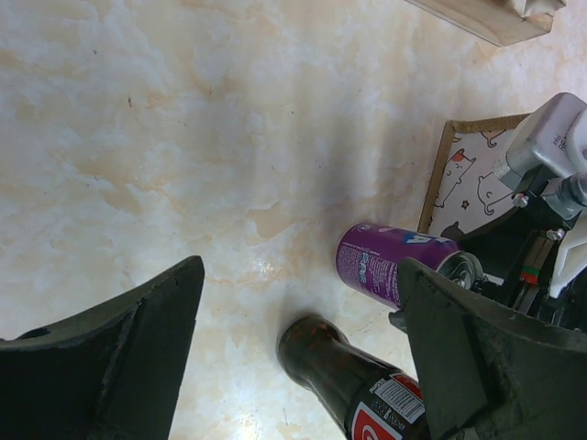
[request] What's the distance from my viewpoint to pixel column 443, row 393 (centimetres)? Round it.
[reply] 10
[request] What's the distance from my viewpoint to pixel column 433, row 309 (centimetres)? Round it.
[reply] 11
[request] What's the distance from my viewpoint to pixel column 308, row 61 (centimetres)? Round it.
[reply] 30
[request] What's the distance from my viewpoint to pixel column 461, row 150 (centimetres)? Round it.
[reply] 37
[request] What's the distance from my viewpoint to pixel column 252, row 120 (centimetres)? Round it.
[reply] 28
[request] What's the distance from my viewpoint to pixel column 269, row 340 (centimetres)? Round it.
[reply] 32
